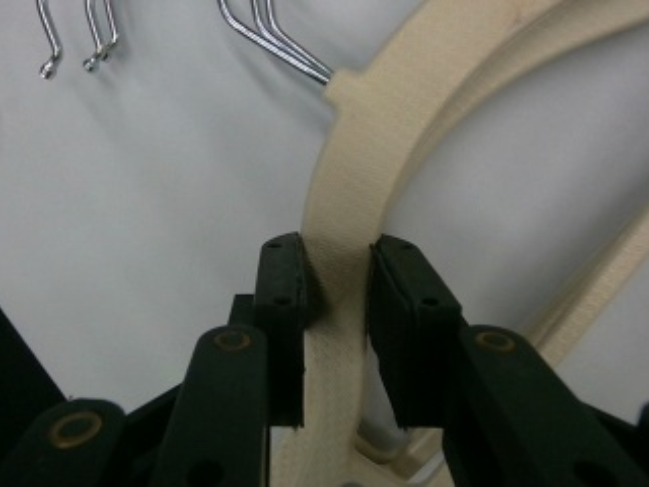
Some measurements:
Input: How far would I have to move to get from the surface at (x=362, y=226) to the surface at (x=159, y=118) in a straight line? Give it in mm.
Output: approx. 73mm
Input: What is the distance between the camera and the surface at (x=349, y=465)? Give it in mm.
Output: approx. 105mm
Input: How much depth separates the surface at (x=362, y=226) from the surface at (x=159, y=118)? Give it in mm.
Output: approx. 35mm
Input: Which sits further from the lens, the surface at (x=497, y=136) or the surface at (x=394, y=274)?
Output: the surface at (x=497, y=136)
Input: How far away does the surface at (x=577, y=159) sit from the point where this was shot? Give it in mm.
Output: approx. 112mm
Input: Tell me the distance between the camera and the surface at (x=497, y=285). Give it in mm.
Output: approx. 118mm
Input: Measure the surface at (x=577, y=159) to the surface at (x=349, y=465), straight line. Give it in mm.
Output: approx. 93mm
Input: Not the pixel distance, the real one: how far is the surface at (x=497, y=285) from the surface at (x=394, y=274)? Give it in mm.
Output: approx. 49mm
